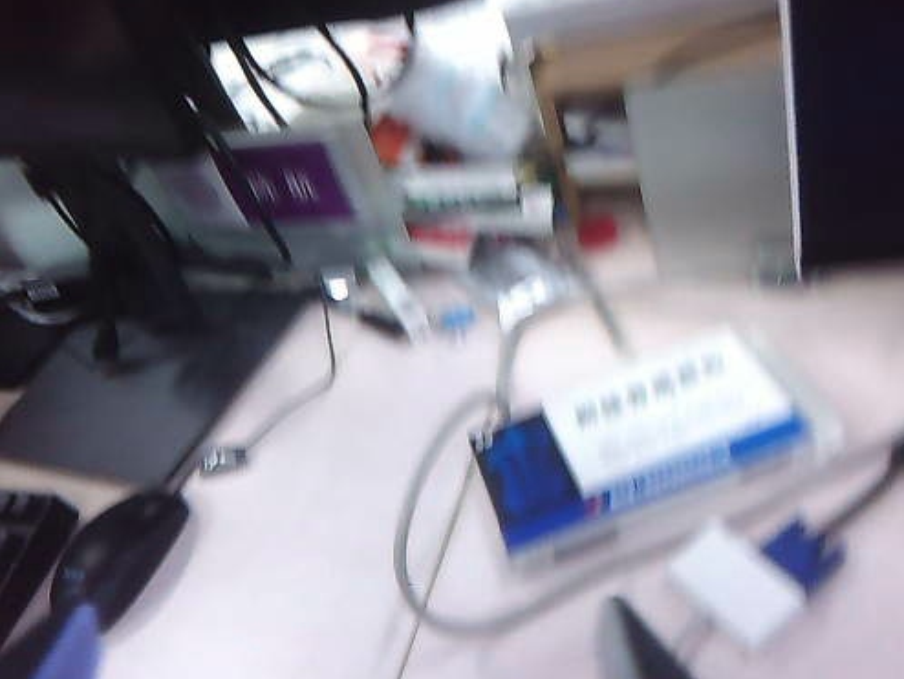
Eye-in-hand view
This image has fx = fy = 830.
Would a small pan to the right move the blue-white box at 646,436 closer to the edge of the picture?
No.

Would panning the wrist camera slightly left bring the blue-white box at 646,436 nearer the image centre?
No.

